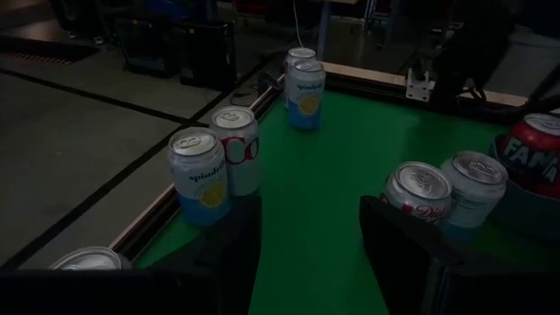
Rotate the picture 90 degrees anticlockwise: which edge, bottom or top, is the red can at (529, 147) now closer to?
[A] top
[B] bottom
=> A
Reading the objects left to right like words in a sentence, does the silver can at (418, 187) come after or before the red can at (529, 147)?
[A] before
[B] after
=> A
To tow the silver can at (418, 187) farther from the lemon can at (306, 78), which way should the robot drag it, left or right?
[A] left
[B] right
=> B
Would it be accurate to say the silver can at (418, 187) is farther from the camera than the lemon can at (306, 78)?
[A] yes
[B] no
=> B
